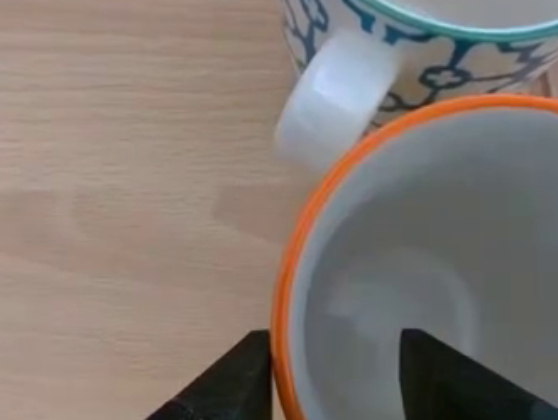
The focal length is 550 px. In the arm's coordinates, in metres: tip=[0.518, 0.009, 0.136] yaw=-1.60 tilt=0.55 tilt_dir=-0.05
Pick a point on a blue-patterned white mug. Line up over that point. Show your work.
Blue-patterned white mug: pixel (423, 24)
Going straight down, the gripper lands at: (329, 352)
Offset right in the image ≈ 0.015 m
Offset up in the image ≈ 0.061 m
Image right, in the arm's axes = (cos(yaw), sin(yaw)) = (cos(-1.60), sin(-1.60)) = (-0.029, -1.000)
Image up, in the arm's axes = (-sin(yaw), cos(yaw)) = (1.000, -0.029)
Move = offset right × image right + offset up × image up = 0.015 × (-0.029, -1.000) + 0.061 × (1.000, -0.029) = (0.061, -0.017) m
New position = tip + move = (0.518, 0.009) + (0.061, -0.017) = (0.579, -0.008) m
Length of the move = √(0.061² + (-0.017)²) = 0.063 m
Lined up before the move (within 0.02 m)? 0.063 ≥ 0.02, so no
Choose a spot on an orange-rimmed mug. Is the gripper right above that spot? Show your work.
Orange-rimmed mug: pixel (506, 229)
Going straight down, the gripper lands at: (329, 352)
Offset right in the image ≈ 0.041 m
Offset up in the image ≈ 0.028 m
Image right, in the arm's axes = (cos(yaw), sin(yaw)) = (cos(-1.60), sin(-1.60)) = (-0.029, -1.000)
Image up, in the arm's axes = (-sin(yaw), cos(yaw)) = (1.000, -0.029)
Move = offset right × image right + offset up × image up = 0.041 × (-0.029, -1.000) + 0.028 × (1.000, -0.029) = (0.027, -0.042) m
New position = tip + move = (0.518, 0.009) + (0.027, -0.042) = (0.545, -0.033) m
Length of the move = √(0.027² + (-0.042)²) = 0.050 m
Lined up (within 0.02 m)? 0.050 ≥ 0.02, so no
